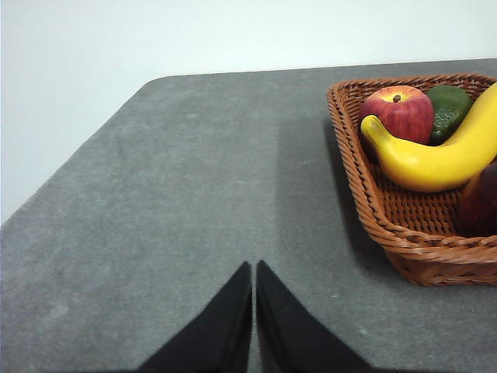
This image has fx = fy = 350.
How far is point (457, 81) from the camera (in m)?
0.41
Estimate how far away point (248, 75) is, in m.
0.69
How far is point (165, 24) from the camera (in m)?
0.67
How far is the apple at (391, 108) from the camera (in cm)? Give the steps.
Actual size ≈ 6.5 cm
Endpoints: (365, 101), (434, 120)
Size in the image = √((434 − 365)² + (120 − 101)²) = 72 px
Distance = focal length × actual size / size in the image = 350 × 6.5 / 72 = 31.6 cm
